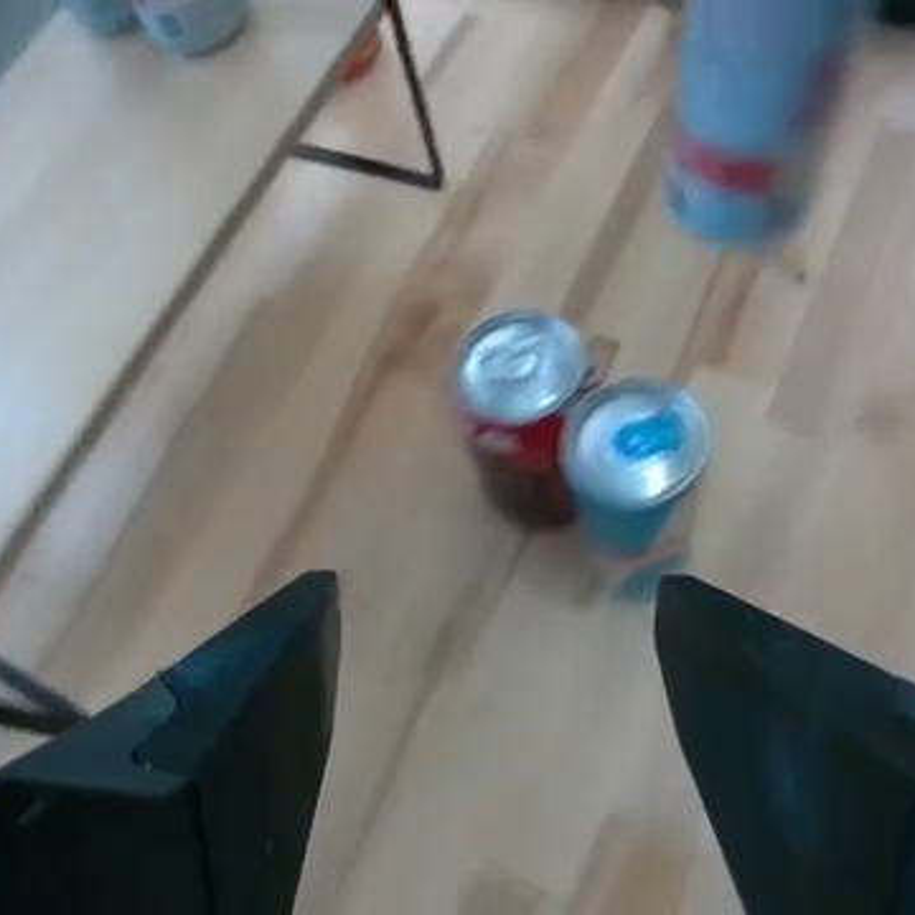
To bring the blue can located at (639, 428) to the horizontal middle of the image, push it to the left.
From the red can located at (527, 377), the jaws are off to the left as seen in the photo.
